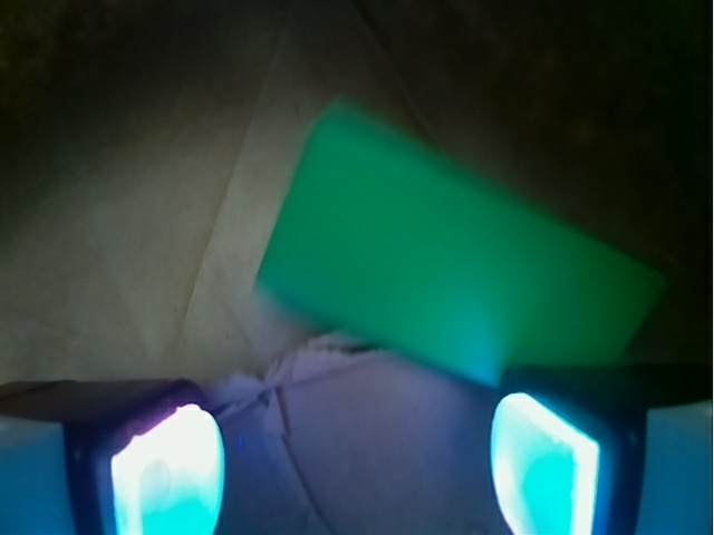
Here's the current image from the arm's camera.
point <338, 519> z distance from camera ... 8.8 cm
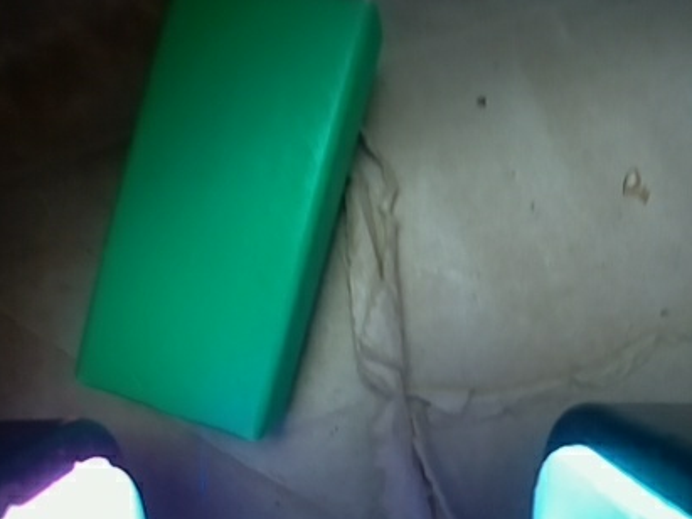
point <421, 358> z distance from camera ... 10.8 cm
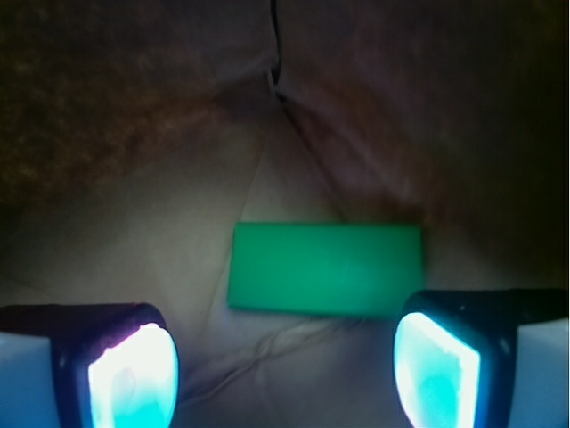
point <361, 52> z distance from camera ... 9.8 cm
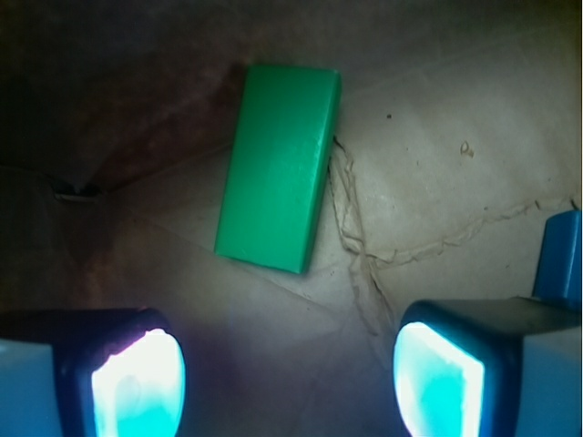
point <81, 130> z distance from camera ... 10.8 cm
